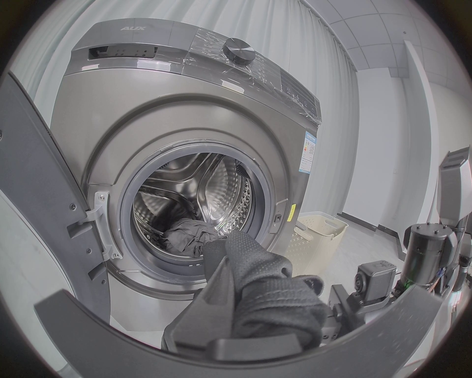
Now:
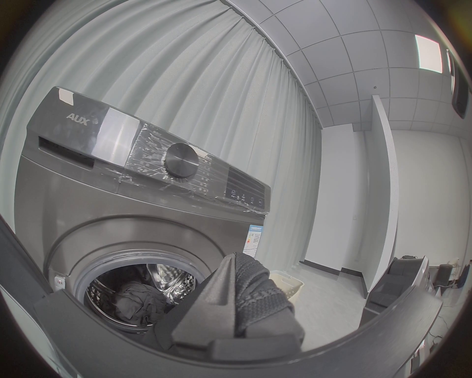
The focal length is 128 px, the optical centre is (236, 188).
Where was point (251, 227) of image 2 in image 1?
[307, 134]
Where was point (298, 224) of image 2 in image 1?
[338, 171]
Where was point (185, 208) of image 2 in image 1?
[247, 94]
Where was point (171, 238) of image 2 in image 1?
[235, 127]
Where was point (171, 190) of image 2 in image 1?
[233, 75]
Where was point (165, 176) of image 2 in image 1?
[227, 61]
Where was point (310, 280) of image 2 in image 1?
[348, 232]
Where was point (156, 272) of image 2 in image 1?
[206, 207]
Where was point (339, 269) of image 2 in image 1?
[376, 226]
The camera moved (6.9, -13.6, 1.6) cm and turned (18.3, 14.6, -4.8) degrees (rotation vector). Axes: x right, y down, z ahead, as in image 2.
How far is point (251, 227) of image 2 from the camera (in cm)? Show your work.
In image 1: (307, 134)
Lens distortion: too large to triangulate
Depth by eye ~ 35.7 cm
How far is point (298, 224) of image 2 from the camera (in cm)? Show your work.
In image 1: (338, 171)
Lens distortion: too large to triangulate
Depth by eye ~ 164.4 cm
